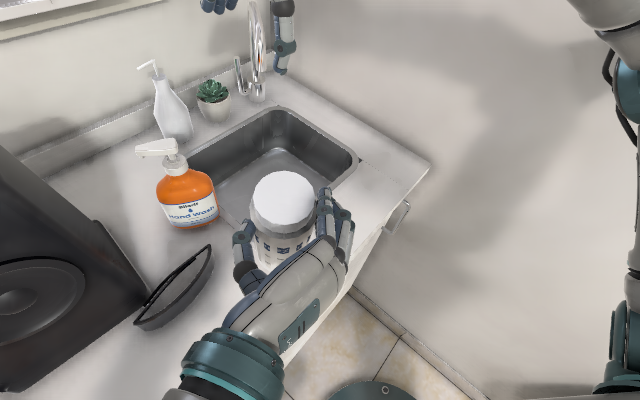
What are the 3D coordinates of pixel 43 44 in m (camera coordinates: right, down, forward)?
(-0.413, -0.232, 0.442)

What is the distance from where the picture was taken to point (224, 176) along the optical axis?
2.377 feet

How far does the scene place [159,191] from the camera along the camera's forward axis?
0.436m

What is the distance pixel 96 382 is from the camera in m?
0.369

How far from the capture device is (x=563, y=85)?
44.1 centimetres

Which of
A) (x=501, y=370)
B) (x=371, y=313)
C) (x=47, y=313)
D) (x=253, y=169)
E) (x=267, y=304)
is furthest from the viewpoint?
(x=371, y=313)

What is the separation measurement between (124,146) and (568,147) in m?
0.810

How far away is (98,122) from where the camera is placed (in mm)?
562

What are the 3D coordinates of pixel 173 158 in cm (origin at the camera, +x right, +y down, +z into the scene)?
(-20.0, -5.7, 40.3)

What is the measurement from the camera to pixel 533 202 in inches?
22.58

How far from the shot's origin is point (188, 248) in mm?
487

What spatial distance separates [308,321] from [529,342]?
2.882 feet

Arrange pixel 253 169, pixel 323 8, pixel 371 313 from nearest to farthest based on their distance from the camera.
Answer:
pixel 323 8, pixel 253 169, pixel 371 313

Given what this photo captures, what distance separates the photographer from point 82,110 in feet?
1.751

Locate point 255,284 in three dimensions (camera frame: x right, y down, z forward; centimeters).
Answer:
(-5.3, 7.0, 24.5)

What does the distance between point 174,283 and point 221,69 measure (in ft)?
1.679

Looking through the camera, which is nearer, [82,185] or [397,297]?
[82,185]

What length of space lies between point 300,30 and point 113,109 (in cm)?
43.8

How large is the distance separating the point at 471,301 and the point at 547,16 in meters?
0.724

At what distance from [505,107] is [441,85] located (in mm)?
117

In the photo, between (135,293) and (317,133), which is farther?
(317,133)

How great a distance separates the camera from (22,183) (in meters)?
0.281

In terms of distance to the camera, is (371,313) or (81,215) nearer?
(81,215)
